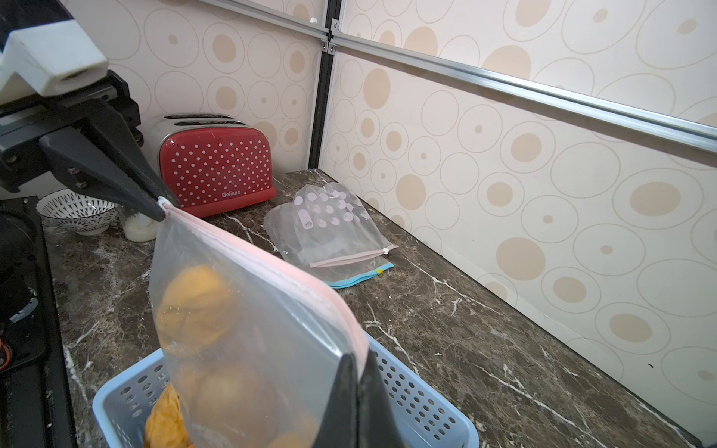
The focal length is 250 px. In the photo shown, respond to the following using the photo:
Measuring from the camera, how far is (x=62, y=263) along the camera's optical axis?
428 millimetres

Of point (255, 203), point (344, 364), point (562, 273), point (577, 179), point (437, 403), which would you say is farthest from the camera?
point (255, 203)

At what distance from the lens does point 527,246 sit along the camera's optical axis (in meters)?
0.605

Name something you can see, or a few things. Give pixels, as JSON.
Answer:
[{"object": "pink strip", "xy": [252, 256]}, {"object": "patterned bowl", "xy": [75, 211]}, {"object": "small clear cup", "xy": [137, 227]}]

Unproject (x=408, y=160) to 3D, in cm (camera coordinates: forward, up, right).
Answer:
(76.2, 17.7, 15.5)

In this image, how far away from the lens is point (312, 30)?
0.751 m

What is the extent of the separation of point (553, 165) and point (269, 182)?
2.221 feet

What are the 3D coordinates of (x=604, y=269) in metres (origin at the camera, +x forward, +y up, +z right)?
(0.519, -0.091, 0.513)

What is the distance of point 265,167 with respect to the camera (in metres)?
0.662

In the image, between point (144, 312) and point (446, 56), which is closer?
point (144, 312)

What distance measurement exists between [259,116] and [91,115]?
0.658 metres

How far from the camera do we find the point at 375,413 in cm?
6.5

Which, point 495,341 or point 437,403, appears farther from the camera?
point 495,341

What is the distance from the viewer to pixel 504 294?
0.659 meters

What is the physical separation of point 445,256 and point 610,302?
1.163ft

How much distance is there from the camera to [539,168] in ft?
1.807

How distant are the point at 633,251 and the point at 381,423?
2.222ft

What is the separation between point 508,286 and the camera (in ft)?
2.140
